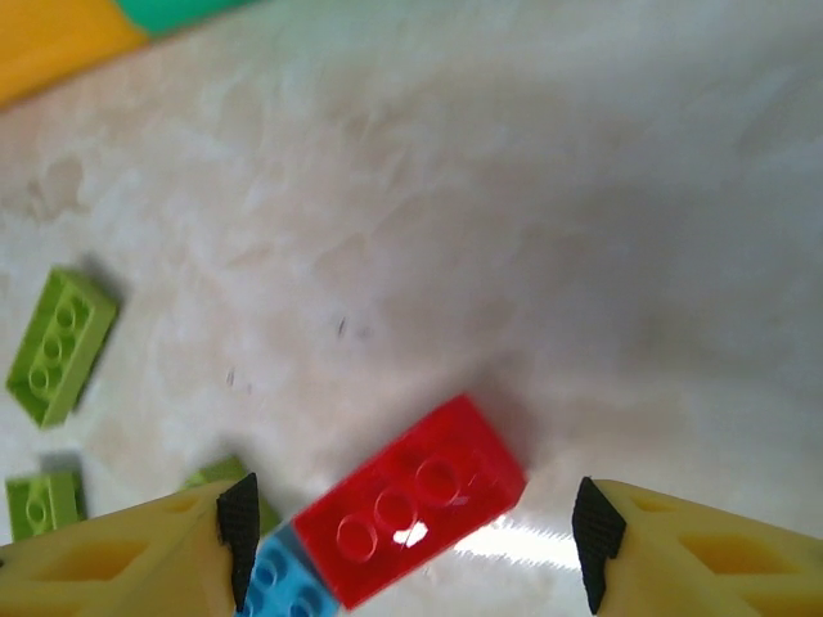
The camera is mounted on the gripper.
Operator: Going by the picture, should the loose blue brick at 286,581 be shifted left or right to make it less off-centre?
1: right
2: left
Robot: 1
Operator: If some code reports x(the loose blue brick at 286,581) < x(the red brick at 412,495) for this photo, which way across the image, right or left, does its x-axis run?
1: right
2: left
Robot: 1
